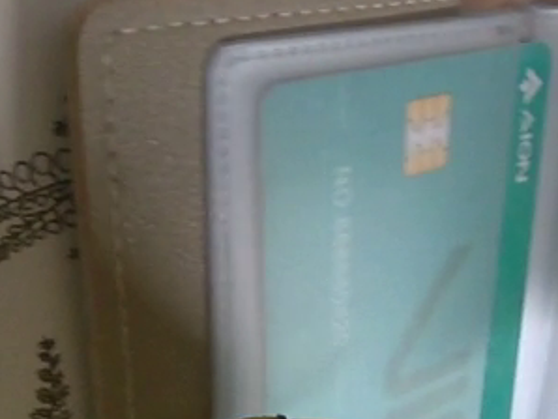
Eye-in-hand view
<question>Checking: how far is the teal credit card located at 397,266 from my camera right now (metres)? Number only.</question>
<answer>0.107</answer>
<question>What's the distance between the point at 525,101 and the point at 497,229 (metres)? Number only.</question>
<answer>0.021</answer>
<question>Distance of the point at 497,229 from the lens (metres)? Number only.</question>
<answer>0.118</answer>
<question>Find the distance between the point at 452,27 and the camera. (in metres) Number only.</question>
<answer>0.100</answer>
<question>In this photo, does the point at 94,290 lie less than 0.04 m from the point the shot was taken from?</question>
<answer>no</answer>
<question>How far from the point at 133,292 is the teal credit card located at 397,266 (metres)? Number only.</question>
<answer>0.041</answer>
